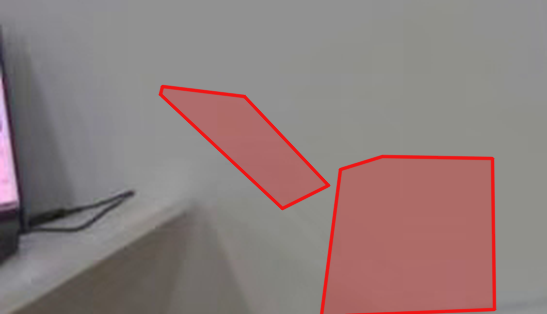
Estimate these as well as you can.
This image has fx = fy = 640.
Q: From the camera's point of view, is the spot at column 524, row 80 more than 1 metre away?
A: no
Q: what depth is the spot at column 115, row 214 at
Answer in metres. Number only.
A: 0.741
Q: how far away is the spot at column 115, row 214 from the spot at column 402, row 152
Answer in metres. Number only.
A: 0.321
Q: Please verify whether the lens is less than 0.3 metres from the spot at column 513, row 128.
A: no
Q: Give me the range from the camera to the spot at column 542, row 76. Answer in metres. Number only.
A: 0.643
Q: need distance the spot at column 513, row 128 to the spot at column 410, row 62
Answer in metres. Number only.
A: 0.134
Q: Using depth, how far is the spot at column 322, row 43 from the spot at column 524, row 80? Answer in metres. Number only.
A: 0.226
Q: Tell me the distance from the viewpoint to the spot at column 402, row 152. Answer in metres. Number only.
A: 0.709
